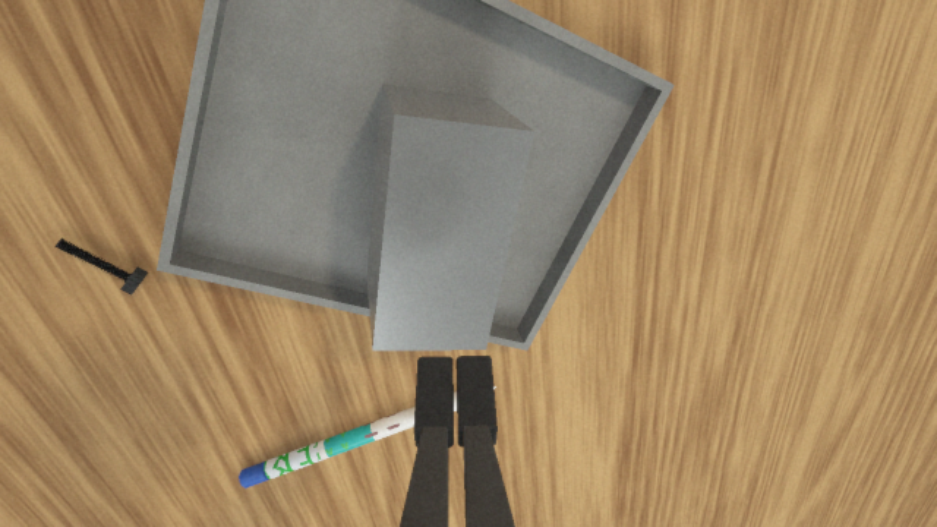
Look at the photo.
To be level with the bolt, the gripper must still advance 5.7 cm.
Right now, the pen is 14.0 cm from the gripper tips.
Seen from the wrist camera, the bolt is offset from the fingertips by 12.1 cm to the left.
